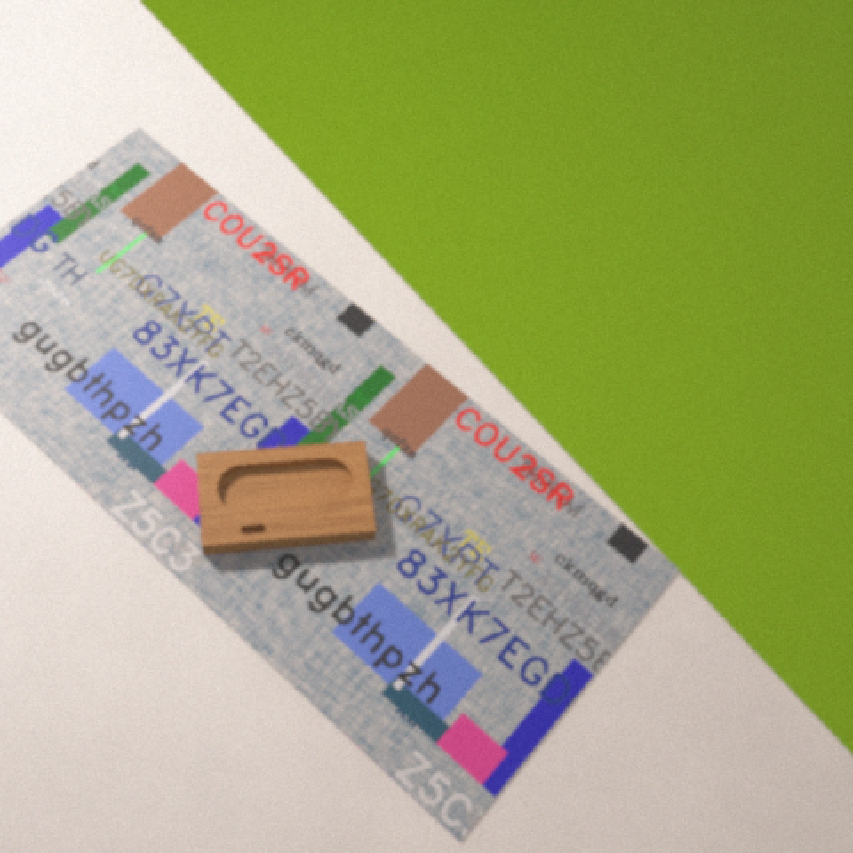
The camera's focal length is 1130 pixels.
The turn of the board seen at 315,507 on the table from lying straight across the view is 8°.
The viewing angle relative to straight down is 26°.
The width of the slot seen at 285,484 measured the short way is 3 centimetres.
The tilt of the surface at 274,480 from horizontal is 0°.
